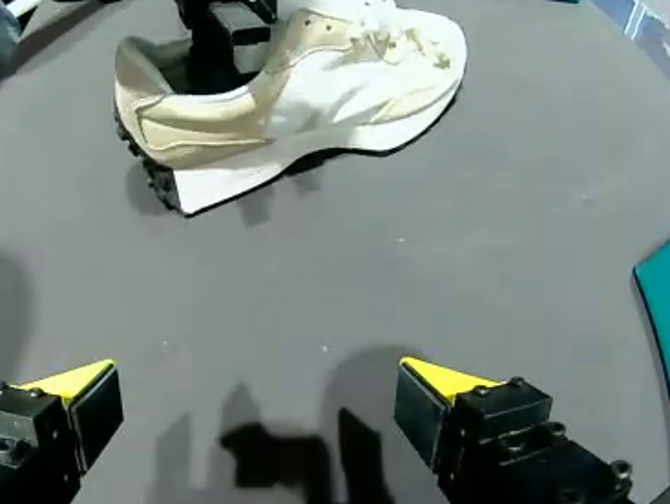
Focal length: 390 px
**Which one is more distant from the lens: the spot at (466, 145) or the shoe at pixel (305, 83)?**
The spot at (466, 145).

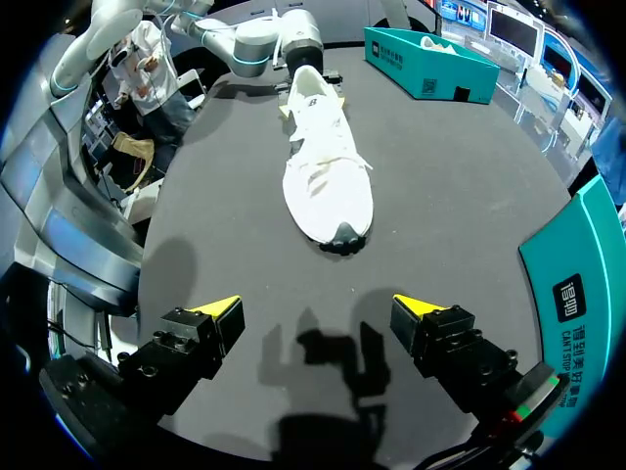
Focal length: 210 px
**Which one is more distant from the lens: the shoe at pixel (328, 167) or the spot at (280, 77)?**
The spot at (280, 77).

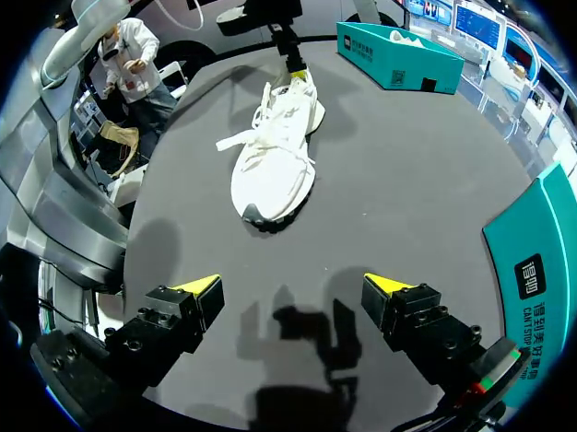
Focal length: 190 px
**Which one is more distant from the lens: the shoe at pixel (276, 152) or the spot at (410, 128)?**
The spot at (410, 128).

